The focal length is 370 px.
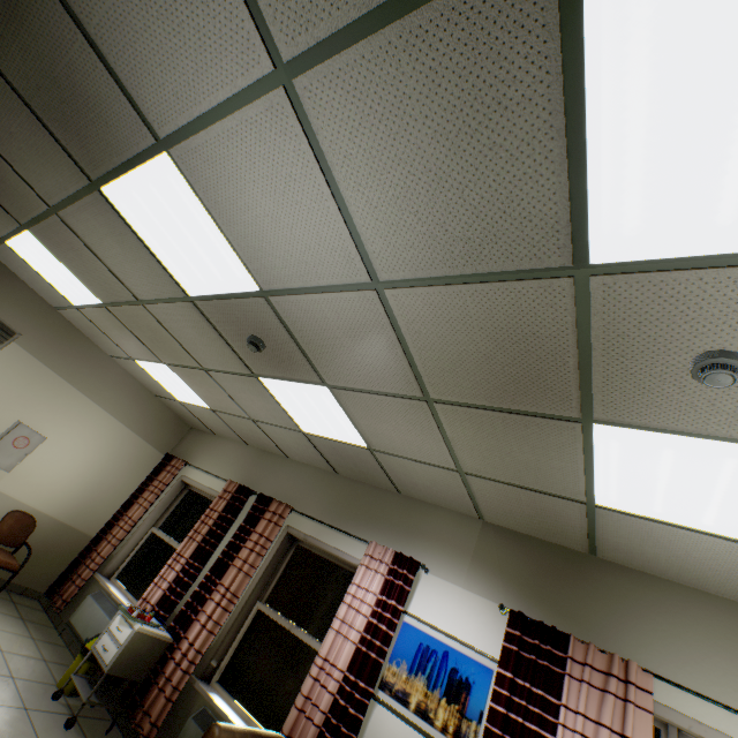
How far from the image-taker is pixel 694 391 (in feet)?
5.38

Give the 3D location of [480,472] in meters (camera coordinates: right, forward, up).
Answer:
(0.94, 3.13, -0.87)

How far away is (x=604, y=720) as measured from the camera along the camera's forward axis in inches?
98.3

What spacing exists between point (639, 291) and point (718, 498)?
1.50 m

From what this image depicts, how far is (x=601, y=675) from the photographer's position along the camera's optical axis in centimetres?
269

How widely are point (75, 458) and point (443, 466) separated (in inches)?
233

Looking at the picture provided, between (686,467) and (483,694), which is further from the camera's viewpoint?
(483,694)

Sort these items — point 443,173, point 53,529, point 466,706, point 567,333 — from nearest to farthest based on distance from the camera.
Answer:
point 443,173, point 567,333, point 466,706, point 53,529

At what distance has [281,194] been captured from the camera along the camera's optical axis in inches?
74.9

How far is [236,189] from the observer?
203 cm

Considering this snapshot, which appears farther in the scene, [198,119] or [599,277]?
[198,119]

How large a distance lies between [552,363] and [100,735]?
532cm

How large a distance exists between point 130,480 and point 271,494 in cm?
309

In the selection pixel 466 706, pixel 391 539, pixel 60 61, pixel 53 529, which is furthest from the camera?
pixel 53 529

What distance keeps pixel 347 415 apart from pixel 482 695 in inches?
98.7

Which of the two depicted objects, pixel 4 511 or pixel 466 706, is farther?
pixel 4 511

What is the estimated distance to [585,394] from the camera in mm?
1970

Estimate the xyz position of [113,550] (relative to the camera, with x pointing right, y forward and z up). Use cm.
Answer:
(-387, 559, -275)

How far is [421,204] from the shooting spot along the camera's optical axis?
5.21 ft

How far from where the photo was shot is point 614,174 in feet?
3.94

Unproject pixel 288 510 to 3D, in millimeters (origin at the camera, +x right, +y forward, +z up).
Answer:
(-1049, 4832, -1850)

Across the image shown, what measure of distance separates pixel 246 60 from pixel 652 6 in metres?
1.37

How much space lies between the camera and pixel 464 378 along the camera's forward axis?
2316 millimetres
